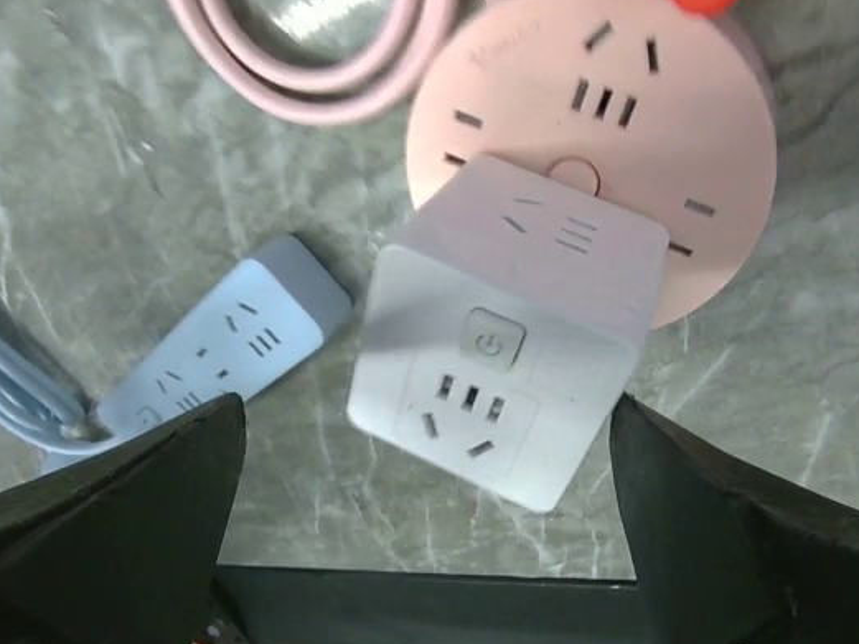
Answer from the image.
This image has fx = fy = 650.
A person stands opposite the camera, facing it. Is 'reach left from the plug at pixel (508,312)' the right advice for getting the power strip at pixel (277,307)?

No.

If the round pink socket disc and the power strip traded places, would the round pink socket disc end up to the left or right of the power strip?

Left.

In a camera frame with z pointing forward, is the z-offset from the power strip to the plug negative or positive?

Negative.

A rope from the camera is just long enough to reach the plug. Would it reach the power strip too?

No.

